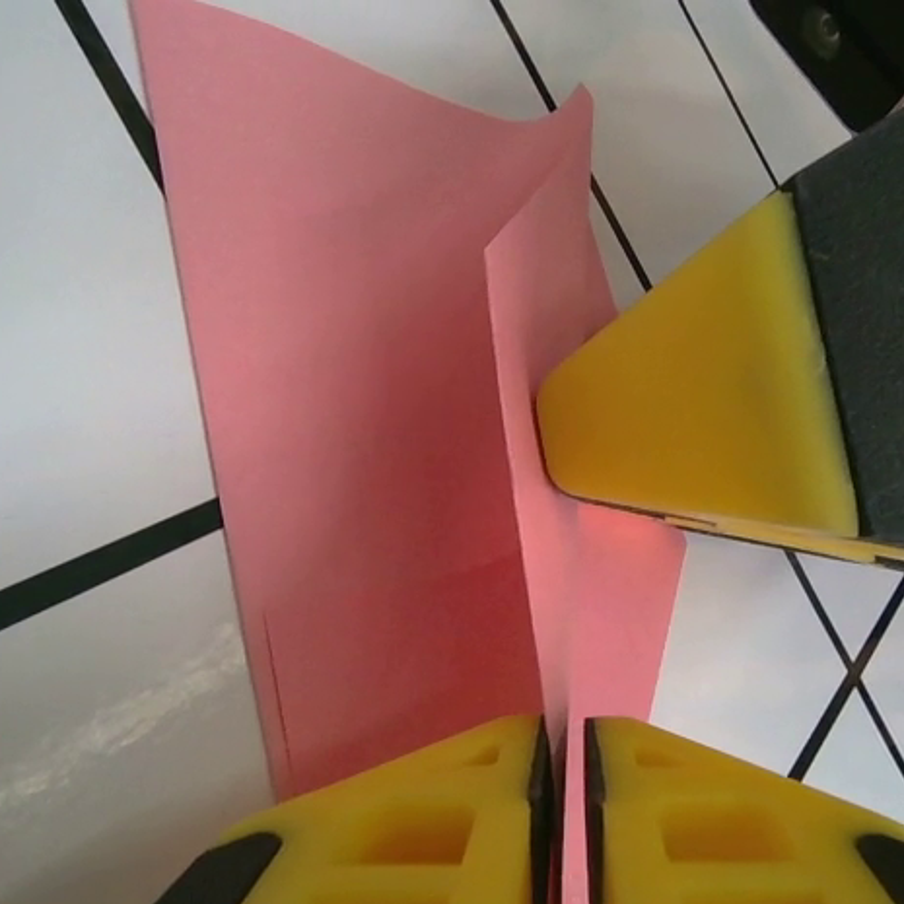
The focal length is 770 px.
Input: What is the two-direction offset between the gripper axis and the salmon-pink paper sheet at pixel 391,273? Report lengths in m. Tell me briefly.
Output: You'd move 0.031 m left and 0.044 m up.
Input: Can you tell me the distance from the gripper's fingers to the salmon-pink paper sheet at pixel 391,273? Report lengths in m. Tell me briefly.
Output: I estimate 0.084 m.
